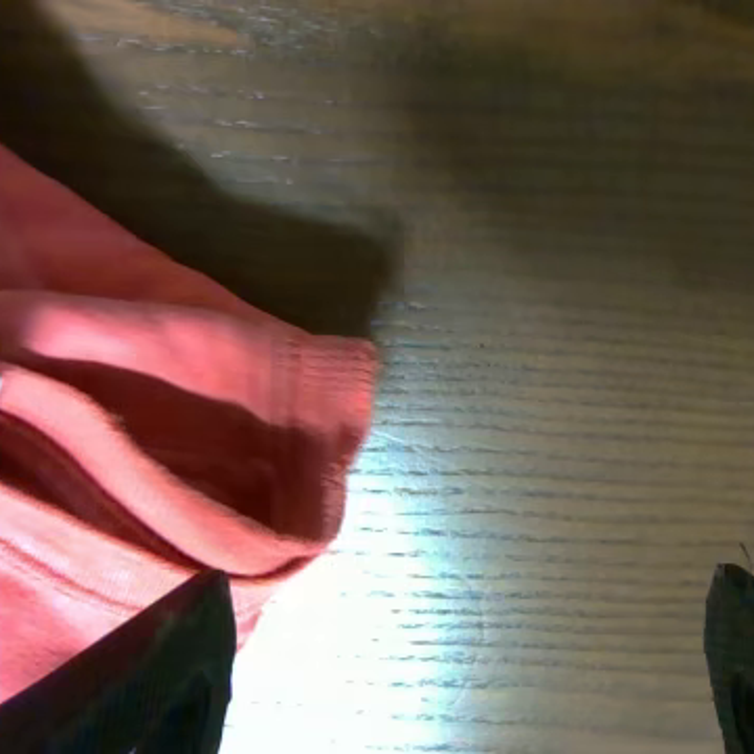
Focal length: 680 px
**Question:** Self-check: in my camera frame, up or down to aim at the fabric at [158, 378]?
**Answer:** up

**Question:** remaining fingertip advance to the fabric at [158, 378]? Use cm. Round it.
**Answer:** 6

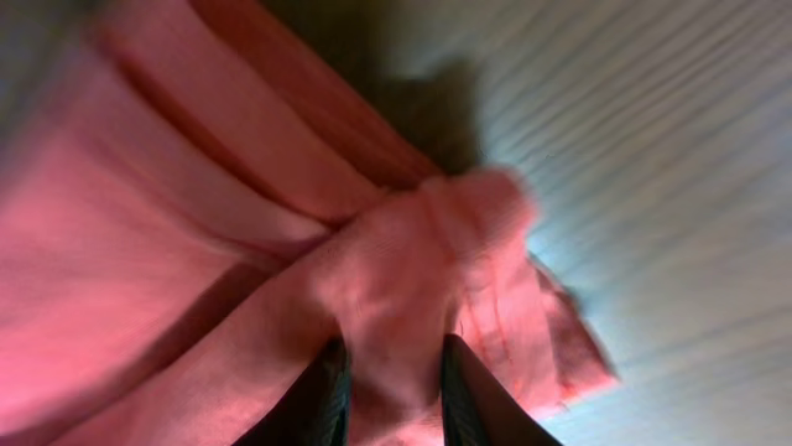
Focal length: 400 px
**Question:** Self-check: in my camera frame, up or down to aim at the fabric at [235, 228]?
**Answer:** up

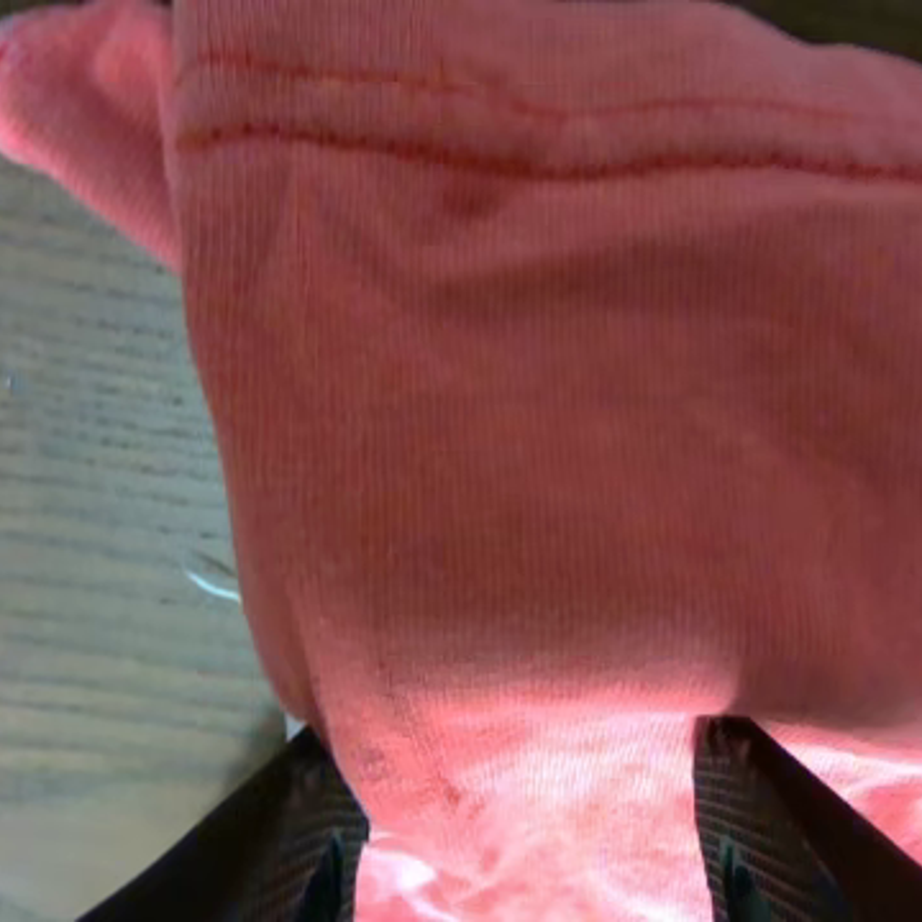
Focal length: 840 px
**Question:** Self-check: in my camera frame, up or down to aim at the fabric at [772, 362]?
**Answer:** up

